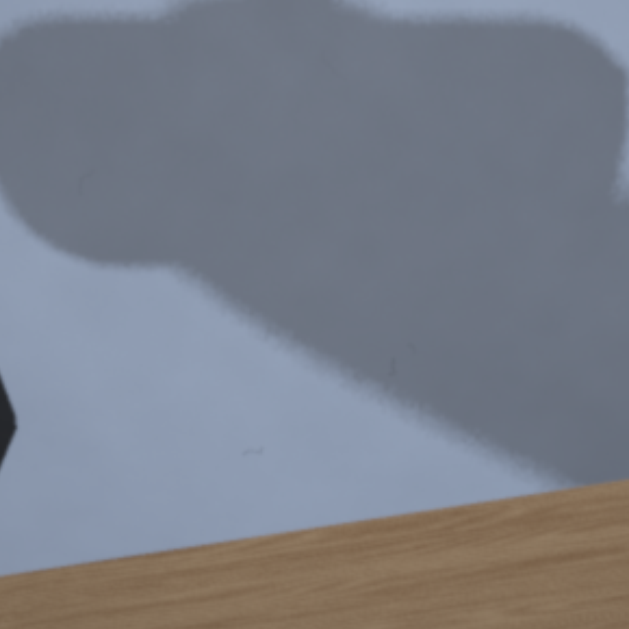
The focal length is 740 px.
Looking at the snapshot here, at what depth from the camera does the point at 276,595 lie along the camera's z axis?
1.778 metres

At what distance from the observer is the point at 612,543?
63.15 inches

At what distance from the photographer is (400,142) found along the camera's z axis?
0.169 m

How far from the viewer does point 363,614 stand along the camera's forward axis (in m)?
1.814

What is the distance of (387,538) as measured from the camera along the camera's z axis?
163.1 centimetres

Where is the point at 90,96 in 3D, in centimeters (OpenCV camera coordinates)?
(-4.9, -4.9, 16.8)

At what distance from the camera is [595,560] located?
5.398 ft

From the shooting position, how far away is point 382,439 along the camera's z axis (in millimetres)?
231

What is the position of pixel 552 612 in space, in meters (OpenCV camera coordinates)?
(0.572, 0.710, 1.779)

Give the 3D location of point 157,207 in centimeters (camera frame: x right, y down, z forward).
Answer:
(-3.7, -2.6, 18.5)

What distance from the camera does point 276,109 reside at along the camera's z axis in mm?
166

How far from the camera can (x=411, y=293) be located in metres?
0.196
